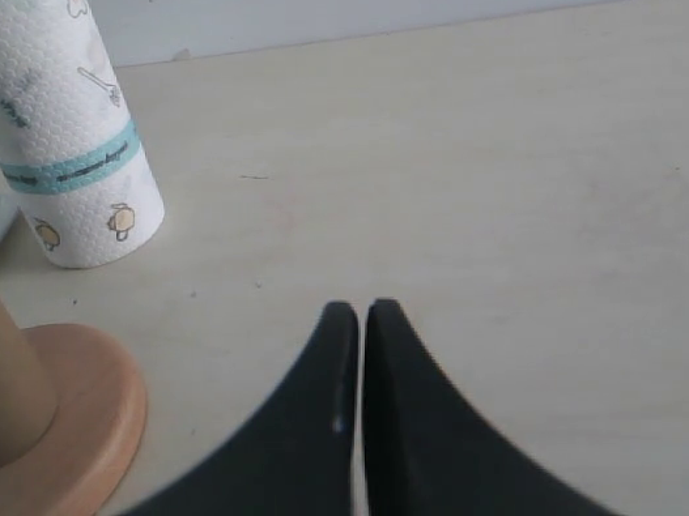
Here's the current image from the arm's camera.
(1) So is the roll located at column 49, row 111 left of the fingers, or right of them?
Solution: left
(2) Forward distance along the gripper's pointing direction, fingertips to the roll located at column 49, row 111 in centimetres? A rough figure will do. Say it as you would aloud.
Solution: twenty-six centimetres
